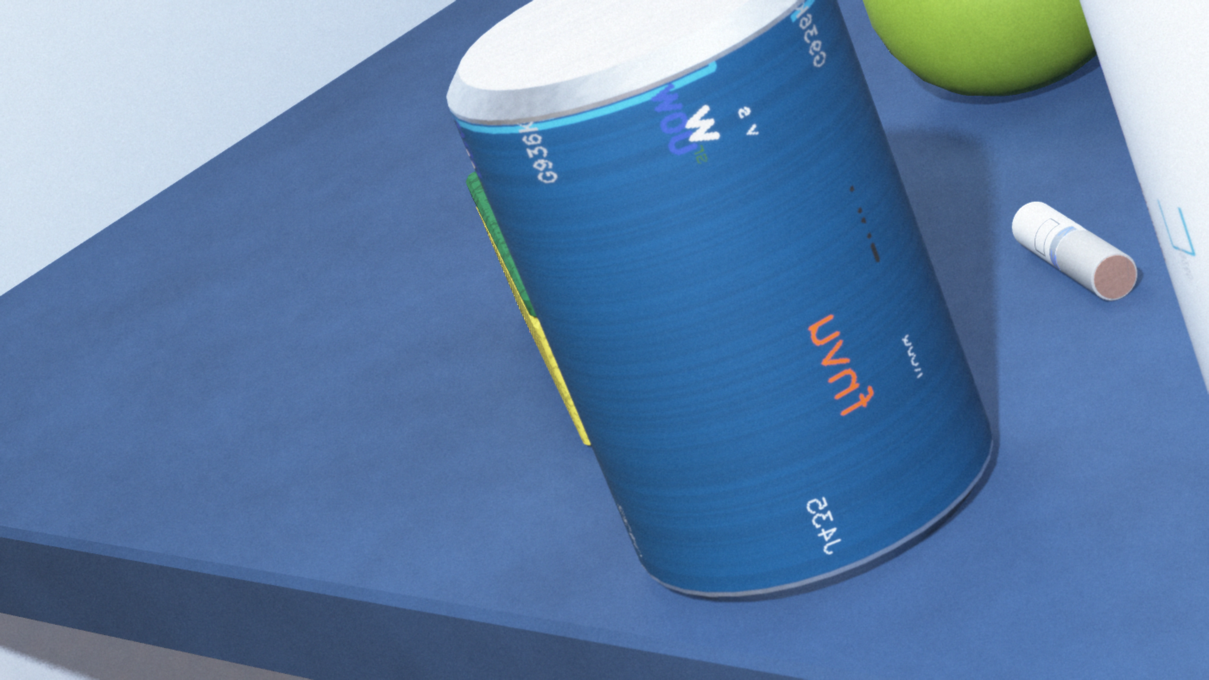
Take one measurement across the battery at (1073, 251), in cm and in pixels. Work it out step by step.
True size ≈ 1.0 cm
Endpoints: (1061, 270), (1087, 231)
Size in pixels = √((1087 - 1061)² + (270 - 231)²) = 47 px
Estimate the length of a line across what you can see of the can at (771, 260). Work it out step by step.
True size ≈ 7.2 cm
Endpoints: (548, 341), (912, 210)
Size in pixels = √((912 - 548)² + (341 - 210)²) = 387 px
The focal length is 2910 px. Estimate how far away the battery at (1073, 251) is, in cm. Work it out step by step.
Depth = focal length · true size / size in pixels = 2910 · 1.0 / 47 = 61.9 cm
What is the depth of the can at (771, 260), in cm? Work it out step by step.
Depth = focal length · true size / size in pixels = 2910 · 7.2 / 387 = 54.1 cm
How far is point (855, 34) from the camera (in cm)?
83.3
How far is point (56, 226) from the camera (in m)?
0.926
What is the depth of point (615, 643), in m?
0.562
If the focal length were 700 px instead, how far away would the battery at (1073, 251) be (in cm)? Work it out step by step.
Depth = focal length · true size / size in pixels = 700 · 1.0 / 47 = 14.9 cm
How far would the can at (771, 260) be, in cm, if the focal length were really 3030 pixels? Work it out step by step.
Depth = focal length · true size / size in pixels = 3030 · 7.2 / 387 = 56.4 cm
